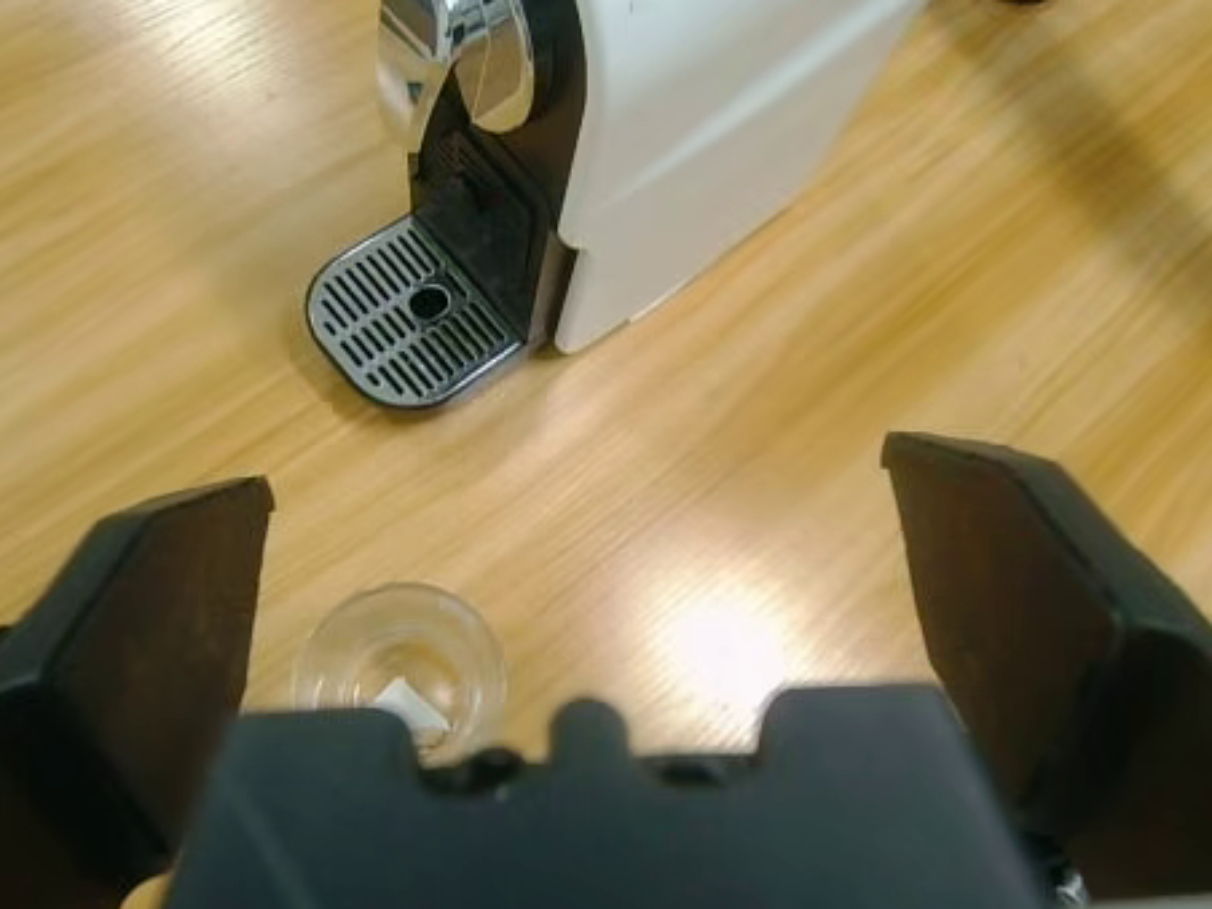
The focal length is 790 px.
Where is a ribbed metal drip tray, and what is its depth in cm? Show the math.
Pixel: (400, 320)
Endpoints: (345, 253), (461, 390)
Apparent size = sqrt((461 - 345)**2 + (390 - 253)**2) = 180 px
True size ~ 8.4 cm
Distance = focal length * true size / apparent size = 790 * 8.4 / 180 = 36.9 cm
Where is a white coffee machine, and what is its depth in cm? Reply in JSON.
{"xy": [634, 33], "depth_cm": 22.1}
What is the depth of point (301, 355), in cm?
37.6
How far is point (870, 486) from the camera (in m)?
0.410
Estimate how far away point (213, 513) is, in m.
0.107
